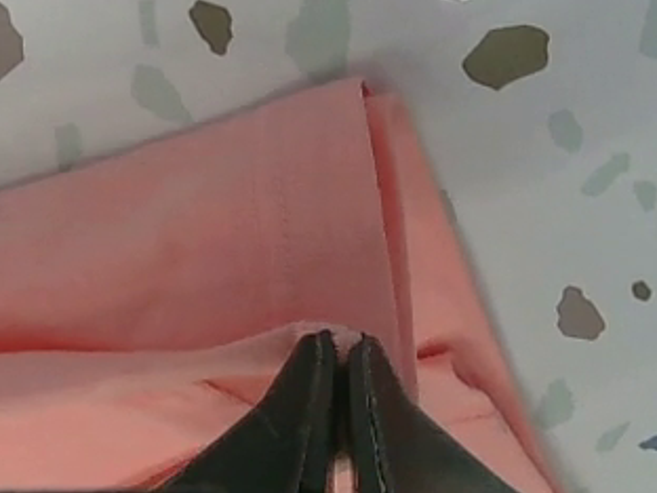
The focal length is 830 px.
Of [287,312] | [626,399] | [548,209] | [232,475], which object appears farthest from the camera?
[626,399]

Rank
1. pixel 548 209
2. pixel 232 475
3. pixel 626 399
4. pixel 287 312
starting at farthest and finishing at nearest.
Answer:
pixel 626 399
pixel 548 209
pixel 287 312
pixel 232 475

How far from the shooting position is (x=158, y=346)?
19.2cm

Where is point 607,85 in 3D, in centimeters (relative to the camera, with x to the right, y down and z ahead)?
(6.3, -3.7, 18.6)

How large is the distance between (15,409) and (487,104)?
0.419 ft

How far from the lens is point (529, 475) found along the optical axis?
0.257 meters

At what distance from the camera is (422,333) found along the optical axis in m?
0.225

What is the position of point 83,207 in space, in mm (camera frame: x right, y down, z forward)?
(-57, -9, 195)

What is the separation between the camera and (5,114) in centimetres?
19.4

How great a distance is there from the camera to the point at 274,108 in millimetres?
189

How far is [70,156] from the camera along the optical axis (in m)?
0.201

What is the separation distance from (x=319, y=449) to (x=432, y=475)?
16 mm

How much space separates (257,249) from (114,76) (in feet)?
0.167

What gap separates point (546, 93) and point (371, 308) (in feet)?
0.211

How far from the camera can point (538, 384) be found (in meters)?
0.241

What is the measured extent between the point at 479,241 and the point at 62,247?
10.2cm

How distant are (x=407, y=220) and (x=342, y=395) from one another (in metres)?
0.084

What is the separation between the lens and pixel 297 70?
18.6 cm

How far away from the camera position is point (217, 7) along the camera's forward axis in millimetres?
178

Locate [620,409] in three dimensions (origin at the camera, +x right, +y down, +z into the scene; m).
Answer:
(0.088, 0.049, 0.247)

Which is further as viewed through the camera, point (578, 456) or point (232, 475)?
point (578, 456)

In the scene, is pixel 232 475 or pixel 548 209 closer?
pixel 232 475

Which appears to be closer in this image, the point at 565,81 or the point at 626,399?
the point at 565,81
